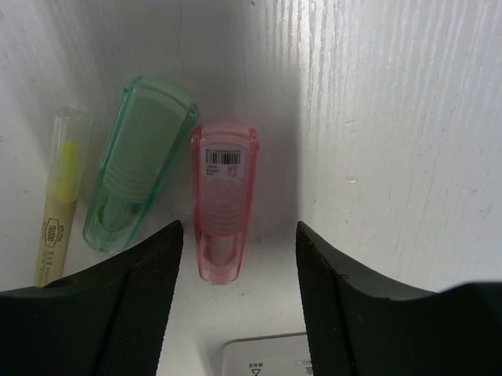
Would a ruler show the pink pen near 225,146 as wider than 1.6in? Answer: no
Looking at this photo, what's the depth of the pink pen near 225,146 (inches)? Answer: 4.6in
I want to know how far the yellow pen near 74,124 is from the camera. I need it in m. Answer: 0.117m
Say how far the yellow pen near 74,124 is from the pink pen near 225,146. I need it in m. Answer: 0.059m
